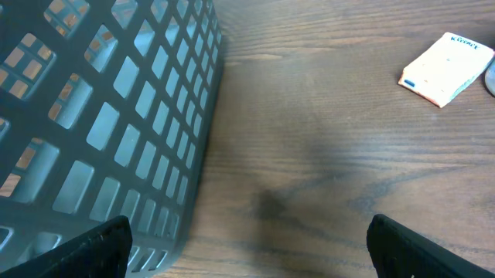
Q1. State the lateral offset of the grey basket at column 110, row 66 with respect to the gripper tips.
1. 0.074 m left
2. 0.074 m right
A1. 1. 0.074 m left

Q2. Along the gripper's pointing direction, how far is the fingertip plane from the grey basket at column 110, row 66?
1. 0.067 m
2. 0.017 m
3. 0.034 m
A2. 1. 0.067 m

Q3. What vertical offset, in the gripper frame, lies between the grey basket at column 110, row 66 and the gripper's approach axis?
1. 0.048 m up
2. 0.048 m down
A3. 1. 0.048 m up

